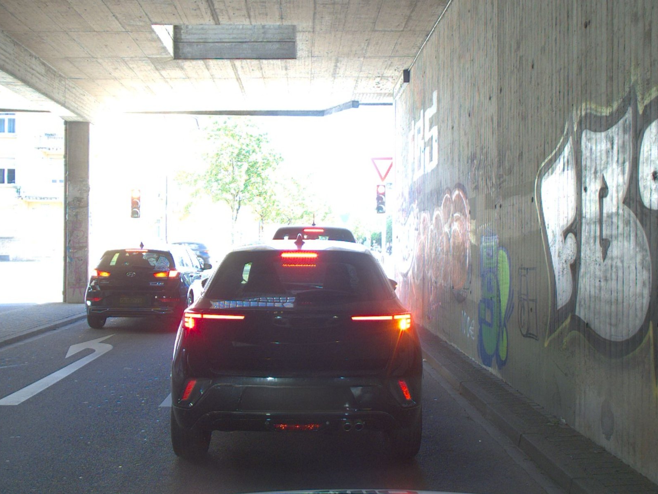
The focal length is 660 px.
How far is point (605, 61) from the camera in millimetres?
4903

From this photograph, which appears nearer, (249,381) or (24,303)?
(249,381)

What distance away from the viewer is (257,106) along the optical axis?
16.9 meters

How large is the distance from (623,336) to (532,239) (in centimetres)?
195

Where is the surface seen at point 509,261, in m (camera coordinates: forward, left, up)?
(7.16, -1.95, -0.15)

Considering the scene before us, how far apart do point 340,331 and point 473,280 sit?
4.71 metres

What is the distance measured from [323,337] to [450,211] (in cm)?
617

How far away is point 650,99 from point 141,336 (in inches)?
340

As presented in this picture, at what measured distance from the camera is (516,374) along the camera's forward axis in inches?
272

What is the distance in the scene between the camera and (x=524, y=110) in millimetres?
6678

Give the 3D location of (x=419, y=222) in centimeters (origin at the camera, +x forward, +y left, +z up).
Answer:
(1263, -172, 45)

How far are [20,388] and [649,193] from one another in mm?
6137

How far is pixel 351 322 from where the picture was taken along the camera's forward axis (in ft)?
13.9

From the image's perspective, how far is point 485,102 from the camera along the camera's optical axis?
8.05m

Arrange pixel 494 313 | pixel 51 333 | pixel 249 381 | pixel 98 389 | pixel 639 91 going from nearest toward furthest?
pixel 249 381 < pixel 639 91 < pixel 98 389 < pixel 494 313 < pixel 51 333

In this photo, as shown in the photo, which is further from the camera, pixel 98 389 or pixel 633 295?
pixel 98 389

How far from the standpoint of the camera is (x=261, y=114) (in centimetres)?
1755

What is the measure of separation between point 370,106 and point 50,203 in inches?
1443

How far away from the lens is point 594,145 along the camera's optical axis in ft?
16.7

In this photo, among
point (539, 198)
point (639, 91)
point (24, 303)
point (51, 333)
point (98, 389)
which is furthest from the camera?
point (24, 303)

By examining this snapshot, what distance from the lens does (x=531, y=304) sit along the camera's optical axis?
650cm

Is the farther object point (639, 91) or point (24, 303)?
point (24, 303)

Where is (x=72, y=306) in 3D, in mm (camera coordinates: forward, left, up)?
(14549, 5622, -1243)
